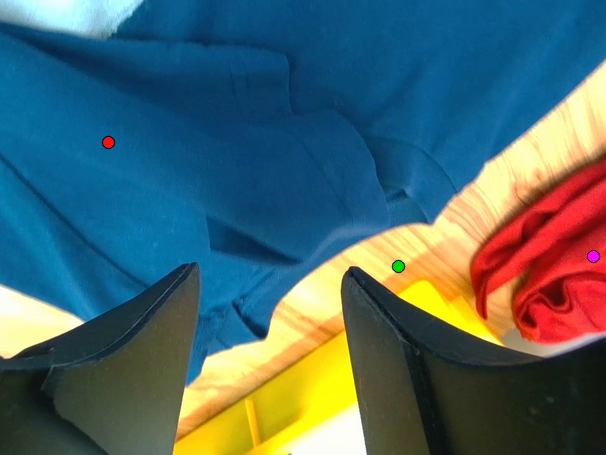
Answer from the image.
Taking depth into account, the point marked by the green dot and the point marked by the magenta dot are 124 mm apart.
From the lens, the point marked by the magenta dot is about 280 mm away.
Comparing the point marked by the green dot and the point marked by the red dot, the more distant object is the point marked by the green dot.
